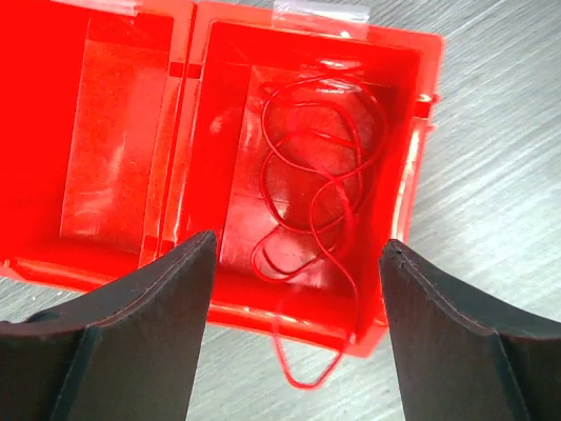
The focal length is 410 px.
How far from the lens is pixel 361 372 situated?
28.3 cm

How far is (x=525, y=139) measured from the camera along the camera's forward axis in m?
0.251

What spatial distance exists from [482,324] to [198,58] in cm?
17.6

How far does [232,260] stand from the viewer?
0.941 ft

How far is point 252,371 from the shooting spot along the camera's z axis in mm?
295

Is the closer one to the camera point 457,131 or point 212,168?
point 212,168

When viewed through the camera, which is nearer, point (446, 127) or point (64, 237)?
point (446, 127)

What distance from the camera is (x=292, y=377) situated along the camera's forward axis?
0.953ft

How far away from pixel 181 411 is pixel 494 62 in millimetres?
258

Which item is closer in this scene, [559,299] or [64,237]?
[559,299]

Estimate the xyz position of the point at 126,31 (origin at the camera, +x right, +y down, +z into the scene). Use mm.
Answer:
(-89, -104, 239)

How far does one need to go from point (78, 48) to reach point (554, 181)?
324mm

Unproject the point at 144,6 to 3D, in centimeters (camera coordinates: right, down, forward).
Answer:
(-6.6, -10.0, 20.1)

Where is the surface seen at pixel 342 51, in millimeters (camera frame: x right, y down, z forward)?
(32, -81, 204)

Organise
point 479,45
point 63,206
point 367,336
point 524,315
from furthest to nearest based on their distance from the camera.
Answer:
1. point 63,206
2. point 479,45
3. point 367,336
4. point 524,315

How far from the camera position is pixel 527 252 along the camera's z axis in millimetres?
258

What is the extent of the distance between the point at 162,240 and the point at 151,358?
0.125m

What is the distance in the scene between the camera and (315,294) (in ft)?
0.909

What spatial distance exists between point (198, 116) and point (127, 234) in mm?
130

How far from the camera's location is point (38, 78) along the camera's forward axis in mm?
253

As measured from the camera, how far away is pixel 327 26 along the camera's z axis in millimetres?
188

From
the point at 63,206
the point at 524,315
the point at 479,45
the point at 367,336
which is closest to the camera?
the point at 524,315

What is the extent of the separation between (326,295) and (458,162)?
4.84 inches
